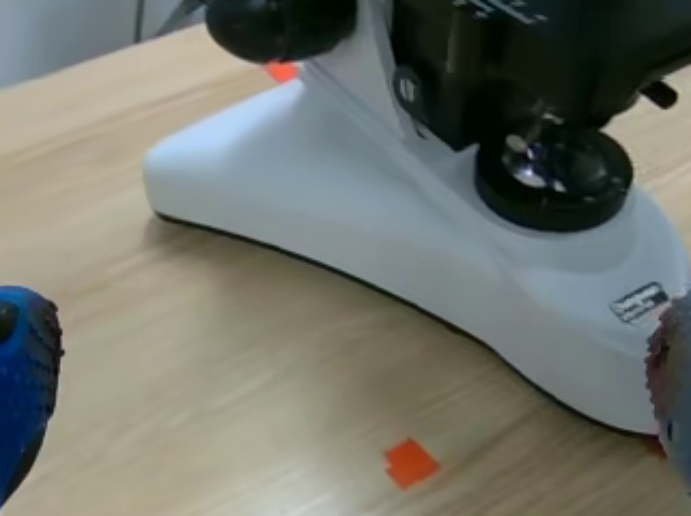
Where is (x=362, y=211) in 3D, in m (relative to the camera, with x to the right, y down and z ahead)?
(0.007, -0.021, 0.394)

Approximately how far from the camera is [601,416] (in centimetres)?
34.9

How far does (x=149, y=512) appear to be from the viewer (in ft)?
1.11

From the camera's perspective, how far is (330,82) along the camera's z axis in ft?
1.36

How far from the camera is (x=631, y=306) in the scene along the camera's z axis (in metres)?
0.34

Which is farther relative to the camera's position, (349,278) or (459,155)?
(349,278)

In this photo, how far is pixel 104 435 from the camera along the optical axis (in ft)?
1.20

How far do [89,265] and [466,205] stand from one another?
204 millimetres

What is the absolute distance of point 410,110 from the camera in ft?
1.24

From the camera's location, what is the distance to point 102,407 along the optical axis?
14.83 inches

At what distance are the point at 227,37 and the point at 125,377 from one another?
0.527 feet

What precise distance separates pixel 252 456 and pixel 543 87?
0.20 meters

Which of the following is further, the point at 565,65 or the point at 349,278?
the point at 349,278

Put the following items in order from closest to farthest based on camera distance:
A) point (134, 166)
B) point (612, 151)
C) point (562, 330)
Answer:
1. point (562, 330)
2. point (612, 151)
3. point (134, 166)

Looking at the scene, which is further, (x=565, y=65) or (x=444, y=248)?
(x=444, y=248)

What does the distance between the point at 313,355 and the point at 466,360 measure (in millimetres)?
71

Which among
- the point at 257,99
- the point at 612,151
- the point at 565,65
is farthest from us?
the point at 257,99

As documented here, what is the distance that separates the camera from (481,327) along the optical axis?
0.38 metres

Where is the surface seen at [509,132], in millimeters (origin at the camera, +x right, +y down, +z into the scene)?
(67, -51, 360)

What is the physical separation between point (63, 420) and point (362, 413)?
0.14 metres

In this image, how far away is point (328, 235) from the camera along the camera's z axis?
0.41 metres

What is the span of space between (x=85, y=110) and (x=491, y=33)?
365 millimetres

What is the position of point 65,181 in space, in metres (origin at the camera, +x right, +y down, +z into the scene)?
(-0.166, -0.045, 0.497)
